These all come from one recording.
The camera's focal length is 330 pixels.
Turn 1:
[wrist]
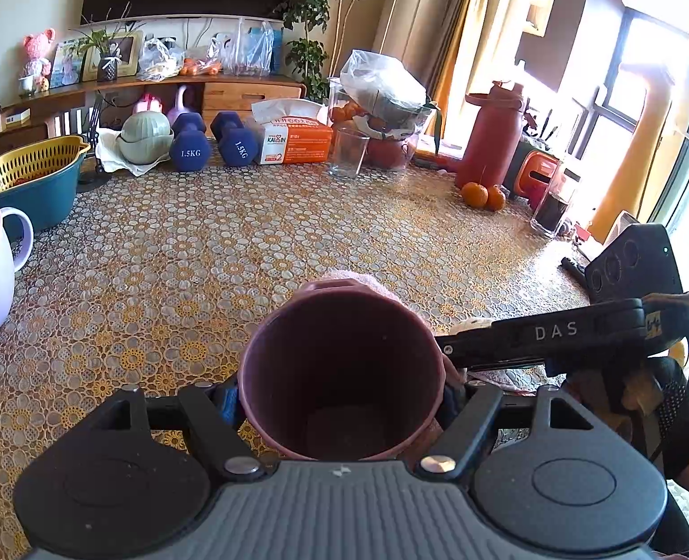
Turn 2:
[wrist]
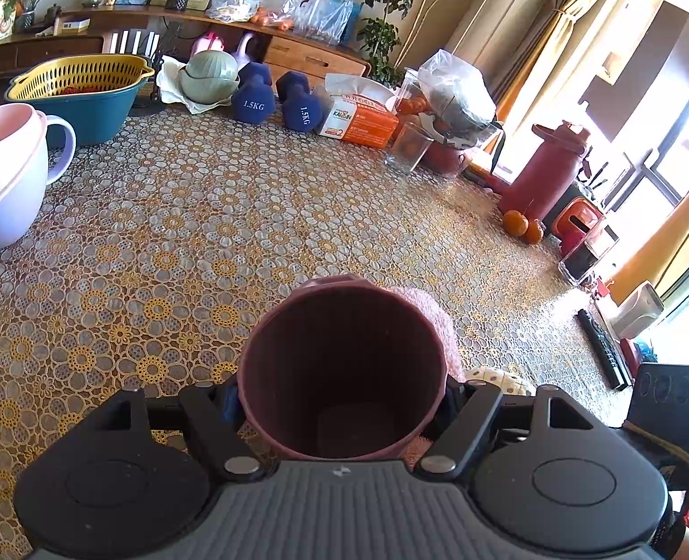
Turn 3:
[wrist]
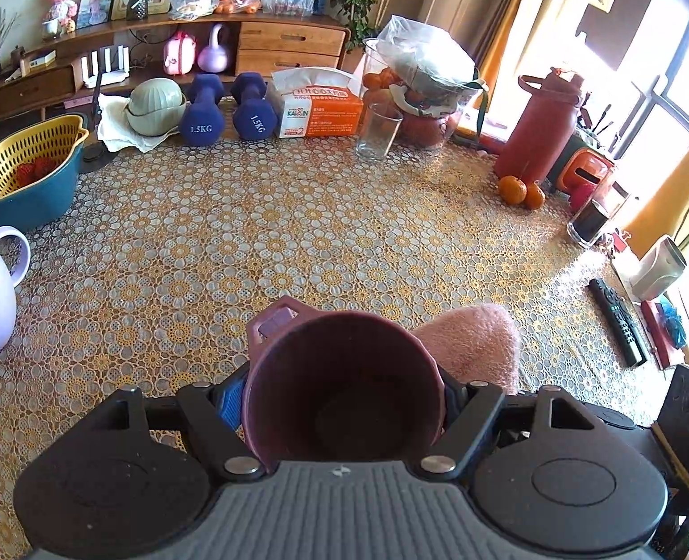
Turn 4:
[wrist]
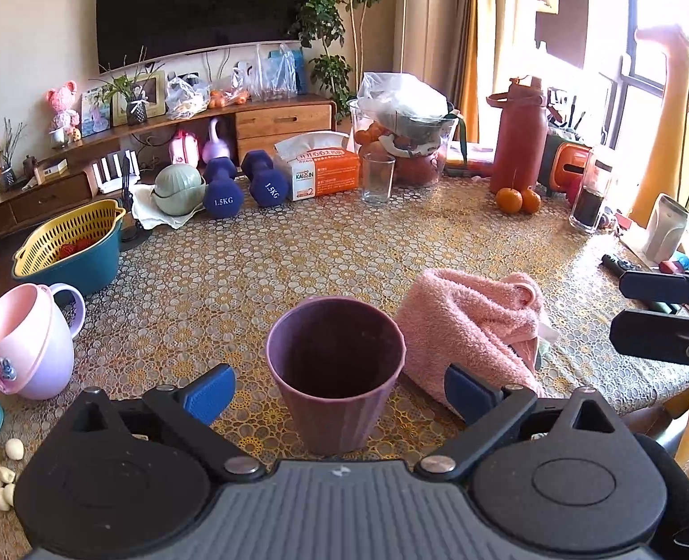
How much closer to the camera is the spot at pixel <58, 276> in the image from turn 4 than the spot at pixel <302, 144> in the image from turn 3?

7.3 inches

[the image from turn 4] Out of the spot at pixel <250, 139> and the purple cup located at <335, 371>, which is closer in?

The purple cup located at <335, 371>

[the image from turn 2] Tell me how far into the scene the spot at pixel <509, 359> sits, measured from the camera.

13.1 inches

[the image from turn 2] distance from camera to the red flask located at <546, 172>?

21.7 inches

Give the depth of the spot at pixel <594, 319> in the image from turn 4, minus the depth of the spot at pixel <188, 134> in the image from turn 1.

-3.0 inches

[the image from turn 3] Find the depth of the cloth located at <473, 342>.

7.1 inches

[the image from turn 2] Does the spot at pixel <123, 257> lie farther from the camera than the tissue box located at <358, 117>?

No

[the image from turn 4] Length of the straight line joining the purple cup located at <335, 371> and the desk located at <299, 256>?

8.9 inches

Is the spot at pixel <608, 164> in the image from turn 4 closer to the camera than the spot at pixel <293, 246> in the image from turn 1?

No

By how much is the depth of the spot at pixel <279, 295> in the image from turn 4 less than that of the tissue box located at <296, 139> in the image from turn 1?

5.6 inches

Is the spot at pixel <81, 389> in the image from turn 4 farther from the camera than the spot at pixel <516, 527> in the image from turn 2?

Yes

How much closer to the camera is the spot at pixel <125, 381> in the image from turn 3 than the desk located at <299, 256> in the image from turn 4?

8.4 inches

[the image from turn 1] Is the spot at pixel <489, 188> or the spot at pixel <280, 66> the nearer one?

The spot at pixel <489, 188>

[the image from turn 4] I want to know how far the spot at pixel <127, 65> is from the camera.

48.6 inches

